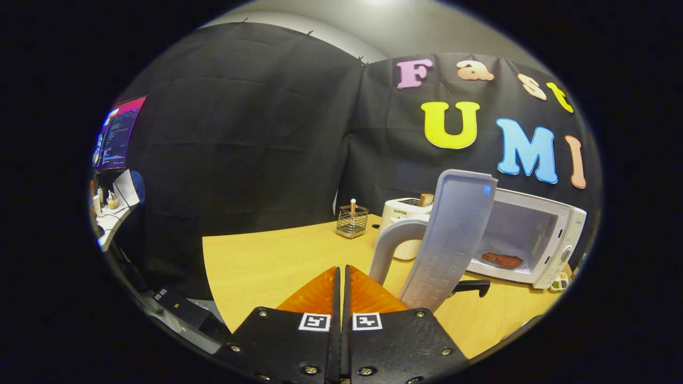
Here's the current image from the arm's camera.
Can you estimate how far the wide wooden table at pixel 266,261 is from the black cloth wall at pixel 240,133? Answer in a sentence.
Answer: The black cloth wall at pixel 240,133 and the wide wooden table at pixel 266,261 sit about 0.646m from each other.
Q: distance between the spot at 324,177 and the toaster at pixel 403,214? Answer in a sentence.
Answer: Measured point to point, the spot at 324,177 and the toaster at pixel 403,214 are 0.683m apart.
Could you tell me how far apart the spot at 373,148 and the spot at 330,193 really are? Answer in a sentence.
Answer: The actual distance between the spot at 373,148 and the spot at 330,193 is close to 0.404m.
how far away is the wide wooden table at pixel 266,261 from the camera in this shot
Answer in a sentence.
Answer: From the look of it, the wide wooden table at pixel 266,261 is 0.378m from the camera.
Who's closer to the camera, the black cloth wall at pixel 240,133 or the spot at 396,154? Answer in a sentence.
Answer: Of the black cloth wall at pixel 240,133 and the spot at 396,154, the camera is closer to the black cloth wall at pixel 240,133.
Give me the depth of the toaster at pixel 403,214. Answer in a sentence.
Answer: The toaster at pixel 403,214 lies at roughly 0.401m from the camera.
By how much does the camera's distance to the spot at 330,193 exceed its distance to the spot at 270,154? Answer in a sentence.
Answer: The extra depth of the spot at 330,193 over the spot at 270,154 is 0.291m.
